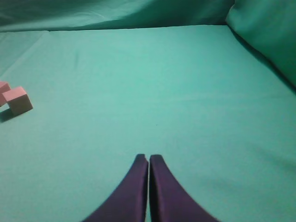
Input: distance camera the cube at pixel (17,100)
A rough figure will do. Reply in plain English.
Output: It's about 35 cm away.
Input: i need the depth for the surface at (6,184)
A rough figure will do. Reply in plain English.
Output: Maybe 26 cm.
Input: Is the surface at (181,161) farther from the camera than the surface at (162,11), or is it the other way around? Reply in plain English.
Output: I think the surface at (162,11).
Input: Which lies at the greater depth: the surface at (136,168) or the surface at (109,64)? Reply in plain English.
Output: I think the surface at (109,64).
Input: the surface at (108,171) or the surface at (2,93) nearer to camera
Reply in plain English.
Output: The surface at (108,171) is in front.
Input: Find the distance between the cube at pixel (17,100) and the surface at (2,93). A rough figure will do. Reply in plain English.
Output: Around 5 cm.
